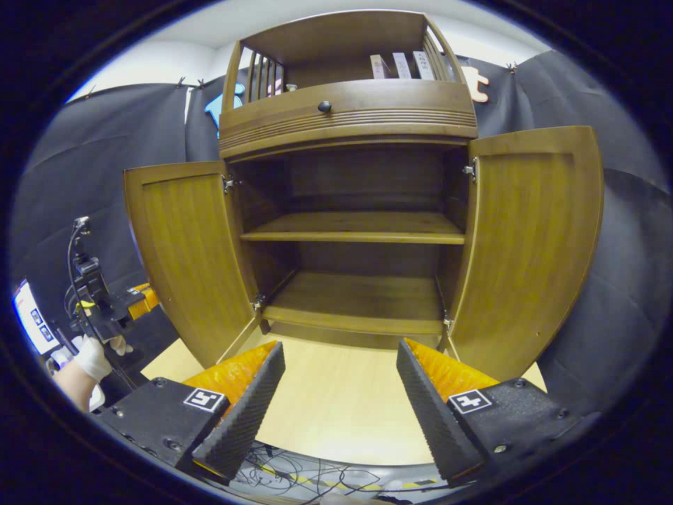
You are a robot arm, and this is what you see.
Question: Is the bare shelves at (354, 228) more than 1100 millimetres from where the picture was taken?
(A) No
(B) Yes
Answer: (A)

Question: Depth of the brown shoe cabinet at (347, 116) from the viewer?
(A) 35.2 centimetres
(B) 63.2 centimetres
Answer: (A)

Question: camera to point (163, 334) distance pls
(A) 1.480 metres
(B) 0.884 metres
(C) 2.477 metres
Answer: (B)

